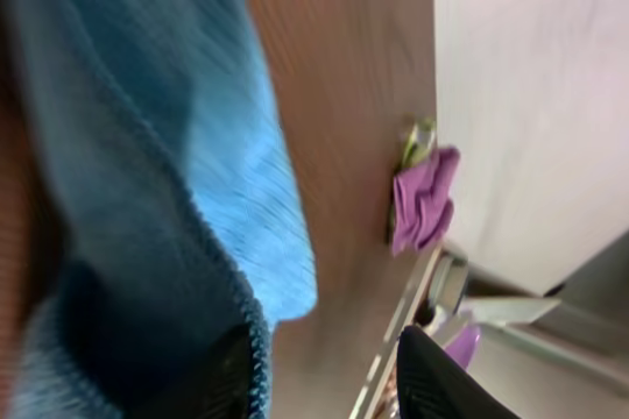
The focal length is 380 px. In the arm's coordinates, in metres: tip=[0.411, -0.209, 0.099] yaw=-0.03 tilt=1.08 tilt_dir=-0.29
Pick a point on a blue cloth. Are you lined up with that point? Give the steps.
Blue cloth: at (136, 77)
Where the gripper would land if it went straight down: (81, 221)
Gap right in the image ≈ 0.039 m
Gap up in the image ≈ 0.037 m
Image right, in the arm's axes = (cos(yaw), sin(yaw)) = (cos(-0.03), sin(-0.03)) = (1.000, -0.030)
Image up, in the arm's axes = (-sin(yaw), cos(yaw)) = (0.030, 1.000)
Move = gap right × image right + gap up × image up = 0.039 × (1.000, -0.030) + 0.037 × (0.030, 1.000) = (0.040, 0.036) m
New position = tip + move = (0.411, -0.209) + (0.040, 0.036) = (0.451, -0.173) m
Distance to move = √(0.040² + 0.036²) = 0.054 m
Lined up (within 0.02 m)? 0.054 ≥ 0.02, so no
